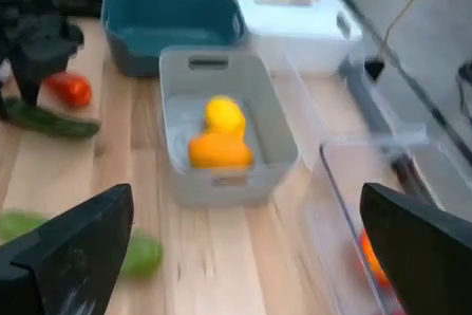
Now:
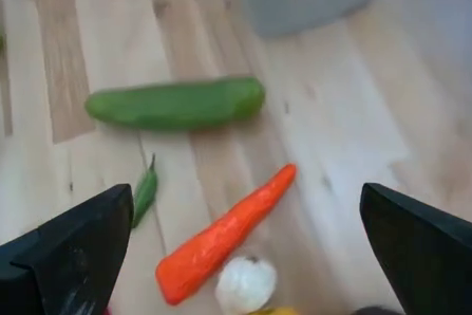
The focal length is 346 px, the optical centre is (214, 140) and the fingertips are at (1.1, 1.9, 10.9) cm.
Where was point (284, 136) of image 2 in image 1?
[170, 300]
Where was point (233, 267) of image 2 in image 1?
out of view
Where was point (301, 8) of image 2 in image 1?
[213, 194]
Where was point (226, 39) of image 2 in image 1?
[147, 196]
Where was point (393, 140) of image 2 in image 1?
out of view
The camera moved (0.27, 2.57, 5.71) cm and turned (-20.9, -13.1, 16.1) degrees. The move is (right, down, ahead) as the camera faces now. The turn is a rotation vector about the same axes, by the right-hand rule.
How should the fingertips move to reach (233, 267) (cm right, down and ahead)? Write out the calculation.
Match in image 1: out of view, so can't triangulate
Depth by eye ≈ 24.7 cm
Right of the camera = (x − centre x) × depth / focal length = (233 − 214) × 24.7 / 346 = 1.4 cm
Down from the camera = (y − centre y) × depth / focal length = (267 − 140) × 24.7 / 346 = 9.1 cm
Offset = (right, down, depth) − fingertips = (1.4, 9.1, 24.7) − (1.1, 1.9, 10.9) = (0.3, 7.2, 13.8) cm
Between the fingers? no
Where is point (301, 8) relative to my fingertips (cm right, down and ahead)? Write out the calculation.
Match in image 1: (213, 194)
Lens distortion: small
Corrected for the turn = (213, 194) rotated by (20.9, 13.1, -16.1) degrees = (291, 54)
Shift in y = 54 − 8 = 46 px
Pixels from centre = 54 − 140 = -86 px
Depth = (focal length × move down − pixels from centre × move ahead) / shift = (346 × 2.57 − (-86) × 5.71) / 46 = (889.22 − (-491.06)) / 46 = 1380.28 / 46 = 30.0 cm
Right of the camera = (x − centre x) × depth / focal length = (301 − 214) × 30.0 / 346 = 7.5 cm
Down from the camera = (y − centre y) × depth / focal length = (8 − 140) × 30.0 / 346 = -11.4 cm
Offset = (right, down, depth) − fingertips = (7.5, -11.4, 30.0) − (1.1, 1.9, 10.9) = (6.4, -13.3, 19.1) cm
Between the fingers? no
